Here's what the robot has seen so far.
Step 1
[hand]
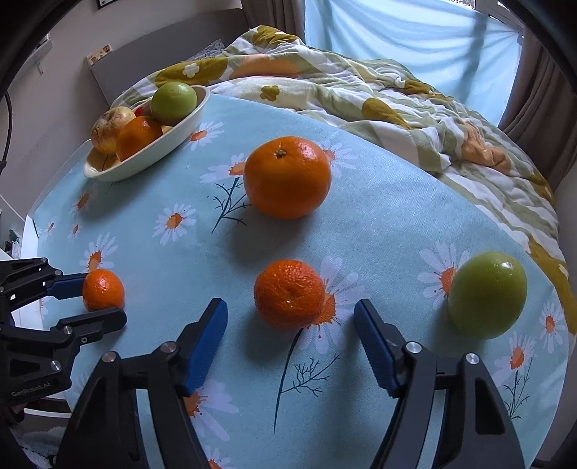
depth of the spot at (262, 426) approx. 9.2 centimetres
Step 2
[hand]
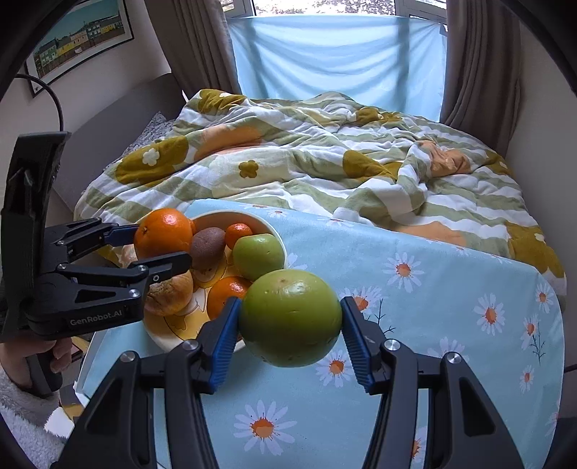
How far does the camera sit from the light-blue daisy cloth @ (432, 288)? approx. 22.7 centimetres
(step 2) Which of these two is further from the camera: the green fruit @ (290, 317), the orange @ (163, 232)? the orange
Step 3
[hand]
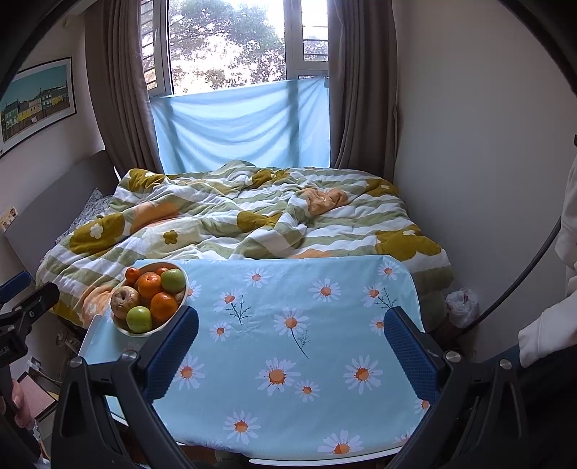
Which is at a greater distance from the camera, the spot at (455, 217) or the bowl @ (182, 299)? the spot at (455, 217)
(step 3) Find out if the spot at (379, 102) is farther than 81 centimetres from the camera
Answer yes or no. yes
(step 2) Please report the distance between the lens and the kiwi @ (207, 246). approx. 26.2 centimetres
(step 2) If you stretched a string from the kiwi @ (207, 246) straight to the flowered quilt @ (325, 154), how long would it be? approx. 52.0 centimetres
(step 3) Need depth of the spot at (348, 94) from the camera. approx. 109.2 centimetres
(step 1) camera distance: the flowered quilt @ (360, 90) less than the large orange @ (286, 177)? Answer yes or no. no
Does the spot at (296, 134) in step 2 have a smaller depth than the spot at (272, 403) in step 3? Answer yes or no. no
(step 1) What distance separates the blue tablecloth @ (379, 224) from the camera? approx. 14.8 centimetres
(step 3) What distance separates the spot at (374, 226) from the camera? approx. 85.0 centimetres
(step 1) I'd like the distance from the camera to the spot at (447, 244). approx. 13.6 centimetres
